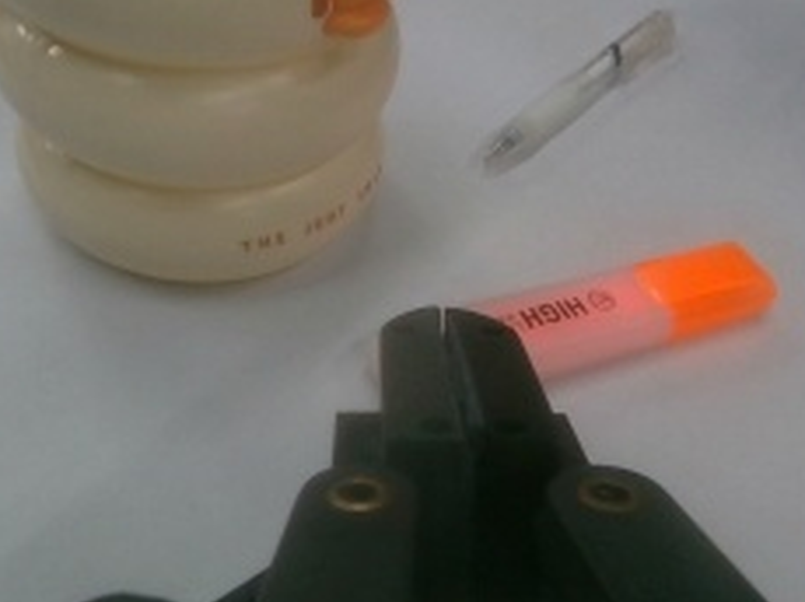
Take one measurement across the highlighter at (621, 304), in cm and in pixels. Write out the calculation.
True span ≈ 2.2 cm
Edges: (613, 272), (633, 350)
Apparent span = √((633 − 613)² + (350 − 272)²) = 81 px
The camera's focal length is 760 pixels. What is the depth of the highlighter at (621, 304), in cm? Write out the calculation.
Distance from the camera = focal length × true span ÷ apparent span = 760 × 2.2 ÷ 81 = 20.6 cm
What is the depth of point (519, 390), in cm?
8.5
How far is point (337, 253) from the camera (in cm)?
22.3
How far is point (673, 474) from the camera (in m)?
0.187
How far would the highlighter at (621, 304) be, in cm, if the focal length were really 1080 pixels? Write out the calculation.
Distance from the camera = focal length × true span ÷ apparent span = 1080 × 2.2 ÷ 81 = 29.3 cm
